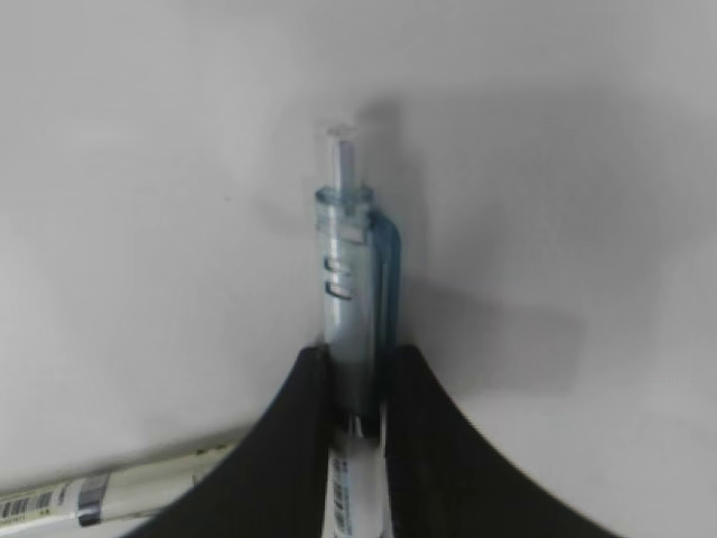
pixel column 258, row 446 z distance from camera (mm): 80
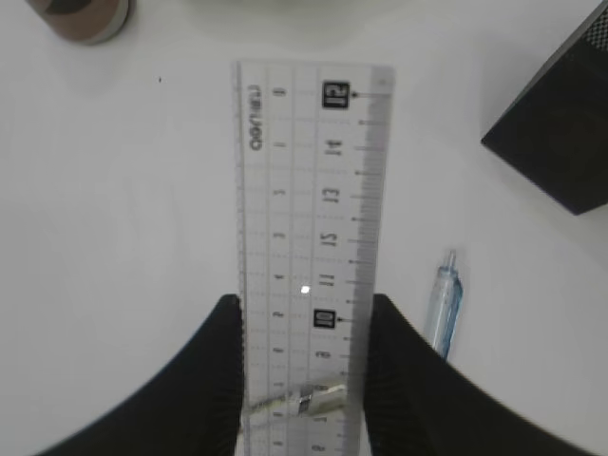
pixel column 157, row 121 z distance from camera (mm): 301
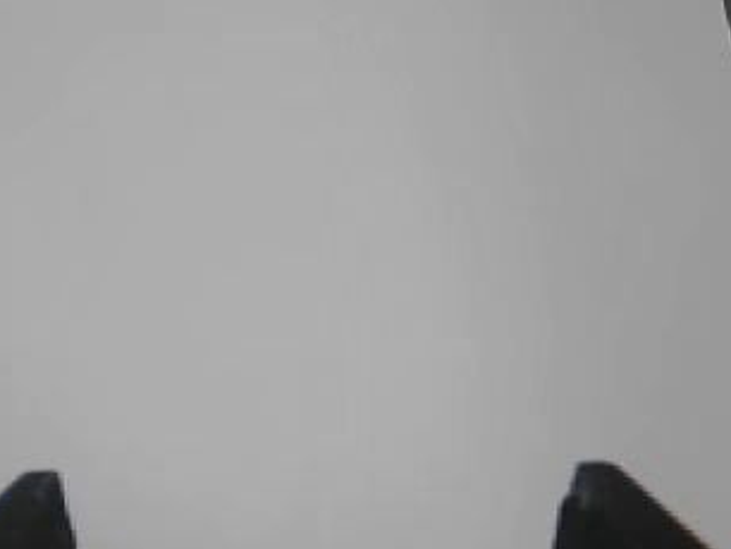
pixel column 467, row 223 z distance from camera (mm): 473
